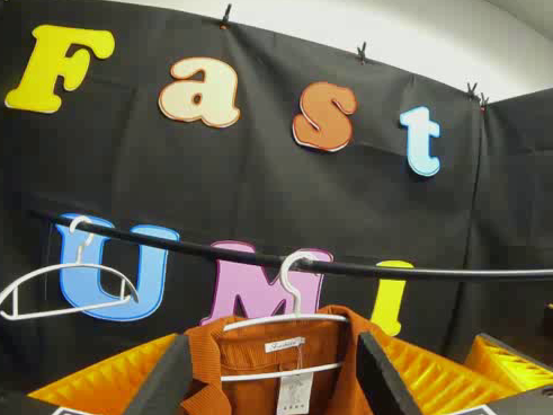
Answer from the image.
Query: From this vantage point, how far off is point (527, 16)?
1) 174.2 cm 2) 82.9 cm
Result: 1)
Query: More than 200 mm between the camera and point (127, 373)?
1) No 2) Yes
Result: 1)
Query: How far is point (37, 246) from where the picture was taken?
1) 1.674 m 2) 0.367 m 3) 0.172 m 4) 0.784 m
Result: 4)
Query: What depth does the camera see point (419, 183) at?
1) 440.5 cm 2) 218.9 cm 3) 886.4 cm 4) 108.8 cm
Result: 4)
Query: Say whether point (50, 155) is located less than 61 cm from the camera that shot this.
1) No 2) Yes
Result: 1)
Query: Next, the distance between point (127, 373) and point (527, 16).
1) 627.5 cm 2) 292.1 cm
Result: 2)
